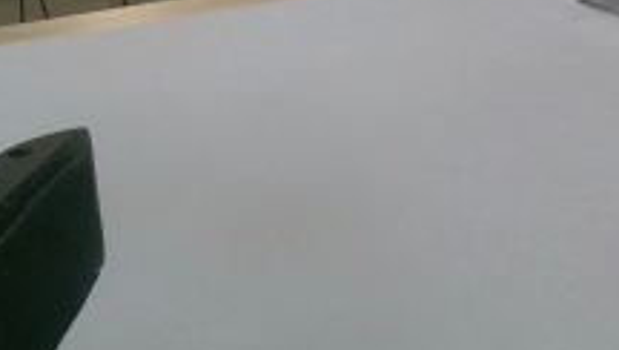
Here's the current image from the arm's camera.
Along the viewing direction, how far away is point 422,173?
approximately 27.7 cm
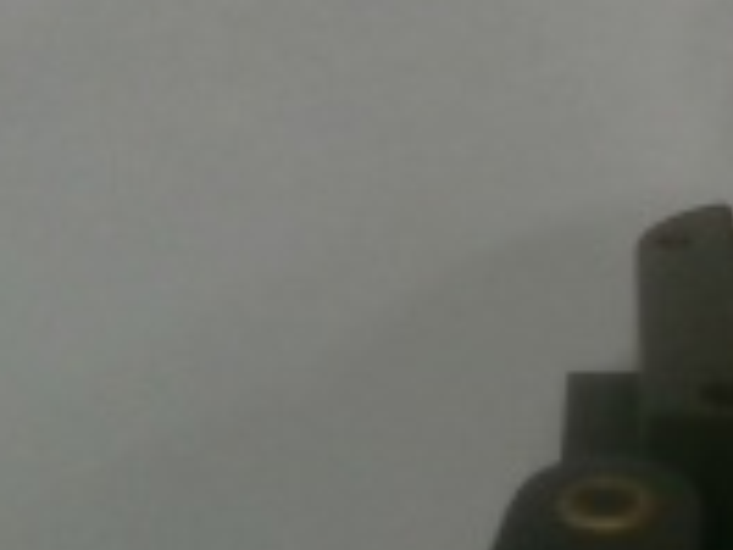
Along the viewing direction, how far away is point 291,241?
approximately 12.5 cm
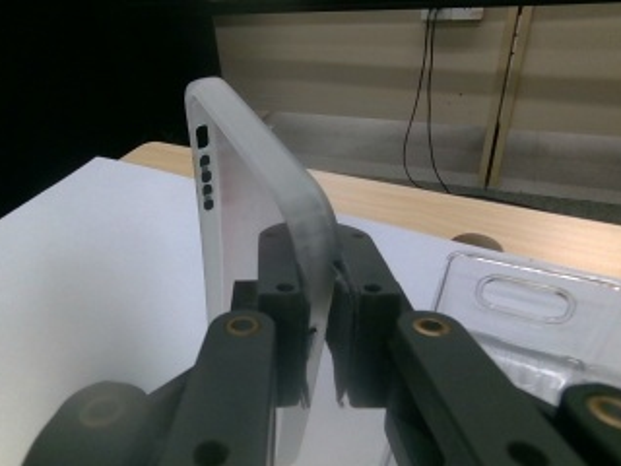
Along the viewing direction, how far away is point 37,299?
approximately 39.7 cm
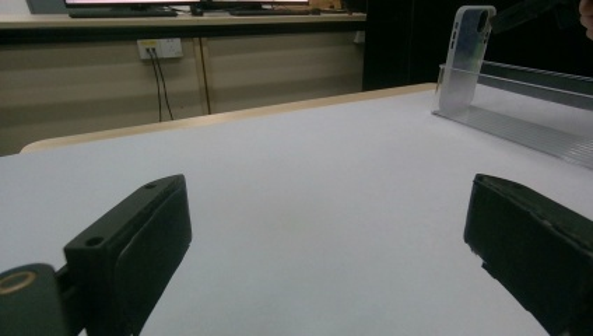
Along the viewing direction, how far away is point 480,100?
approximately 40.3 cm
